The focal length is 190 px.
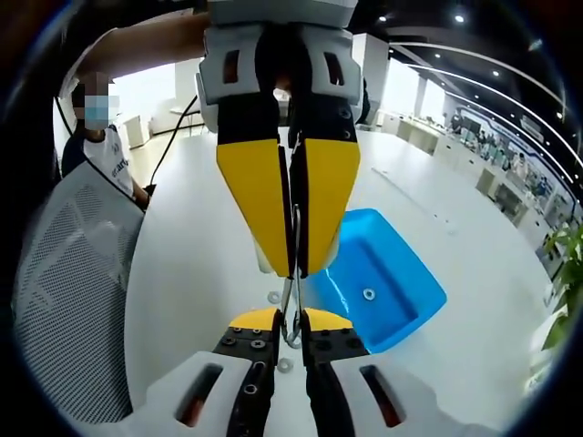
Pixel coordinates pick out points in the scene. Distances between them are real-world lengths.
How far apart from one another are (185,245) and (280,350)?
0.634 feet

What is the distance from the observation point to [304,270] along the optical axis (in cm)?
6.9

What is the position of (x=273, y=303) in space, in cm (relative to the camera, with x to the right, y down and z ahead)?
(-2.2, 9.0, 19.9)

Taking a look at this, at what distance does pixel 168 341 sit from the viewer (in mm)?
143

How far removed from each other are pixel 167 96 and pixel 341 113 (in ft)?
15.326

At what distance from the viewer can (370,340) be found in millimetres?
165

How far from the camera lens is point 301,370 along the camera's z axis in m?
0.143

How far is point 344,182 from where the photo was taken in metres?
0.064

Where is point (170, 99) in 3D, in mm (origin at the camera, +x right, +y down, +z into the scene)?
(-2624, -2631, 2866)

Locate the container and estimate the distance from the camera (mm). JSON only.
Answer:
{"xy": [415, 296], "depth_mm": 190}

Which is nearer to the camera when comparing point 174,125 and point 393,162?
point 393,162

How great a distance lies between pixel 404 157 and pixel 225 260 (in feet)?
2.445

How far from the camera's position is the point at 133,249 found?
0.789 feet

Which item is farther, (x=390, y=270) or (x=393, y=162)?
(x=393, y=162)

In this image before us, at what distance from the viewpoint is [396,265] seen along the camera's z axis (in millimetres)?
223

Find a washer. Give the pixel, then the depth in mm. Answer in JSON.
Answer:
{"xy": [369, 294], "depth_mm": 211}

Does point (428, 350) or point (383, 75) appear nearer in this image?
point (428, 350)

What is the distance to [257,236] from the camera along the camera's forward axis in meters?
0.062

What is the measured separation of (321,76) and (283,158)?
4.4 centimetres

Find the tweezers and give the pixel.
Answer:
(291, 299)
